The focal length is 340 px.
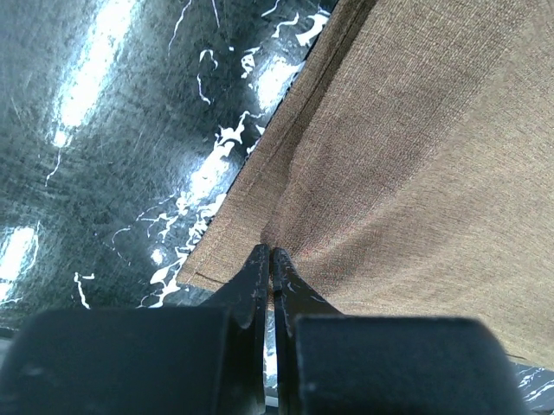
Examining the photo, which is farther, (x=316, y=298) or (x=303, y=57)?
(x=303, y=57)

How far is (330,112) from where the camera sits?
0.16 metres

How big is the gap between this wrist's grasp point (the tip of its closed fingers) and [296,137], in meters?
0.06

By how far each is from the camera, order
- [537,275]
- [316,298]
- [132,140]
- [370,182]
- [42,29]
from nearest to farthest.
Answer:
[316,298] → [42,29] → [132,140] → [370,182] → [537,275]

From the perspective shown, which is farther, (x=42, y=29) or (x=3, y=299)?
(x=3, y=299)

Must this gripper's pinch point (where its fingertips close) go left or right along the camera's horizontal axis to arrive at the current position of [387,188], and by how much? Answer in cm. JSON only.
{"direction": "right", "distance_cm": 6.2}

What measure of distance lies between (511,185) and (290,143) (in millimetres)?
142

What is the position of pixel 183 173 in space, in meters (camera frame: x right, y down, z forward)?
(-0.049, -0.019, 0.172)

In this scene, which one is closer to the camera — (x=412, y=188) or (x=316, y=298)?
(x=316, y=298)

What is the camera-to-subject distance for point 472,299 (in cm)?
26.6

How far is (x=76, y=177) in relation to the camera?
0.16 metres

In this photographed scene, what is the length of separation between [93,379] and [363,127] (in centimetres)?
15.8

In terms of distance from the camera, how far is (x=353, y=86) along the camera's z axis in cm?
15.6

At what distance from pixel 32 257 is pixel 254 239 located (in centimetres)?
12.3

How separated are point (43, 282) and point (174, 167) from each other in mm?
109

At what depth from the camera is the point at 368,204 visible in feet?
0.61

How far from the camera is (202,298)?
0.736 feet

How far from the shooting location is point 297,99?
0.16 meters

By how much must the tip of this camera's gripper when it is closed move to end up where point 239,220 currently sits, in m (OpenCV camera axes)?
(-0.020, -0.013, 0.043)

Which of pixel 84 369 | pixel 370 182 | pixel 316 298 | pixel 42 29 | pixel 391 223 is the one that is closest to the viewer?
pixel 84 369

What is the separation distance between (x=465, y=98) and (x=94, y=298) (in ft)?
0.78

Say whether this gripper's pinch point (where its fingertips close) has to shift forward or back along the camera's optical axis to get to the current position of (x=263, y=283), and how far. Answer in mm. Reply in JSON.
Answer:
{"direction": "back", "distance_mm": 49}

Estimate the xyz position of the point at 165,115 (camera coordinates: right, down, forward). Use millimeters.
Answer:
(-52, -44, 155)

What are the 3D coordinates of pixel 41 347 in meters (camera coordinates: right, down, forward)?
(-0.022, 0.013, 0.031)

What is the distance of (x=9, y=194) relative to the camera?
0.533 ft

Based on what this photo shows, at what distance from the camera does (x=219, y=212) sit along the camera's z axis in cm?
18.8

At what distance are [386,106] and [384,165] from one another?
1.22 inches
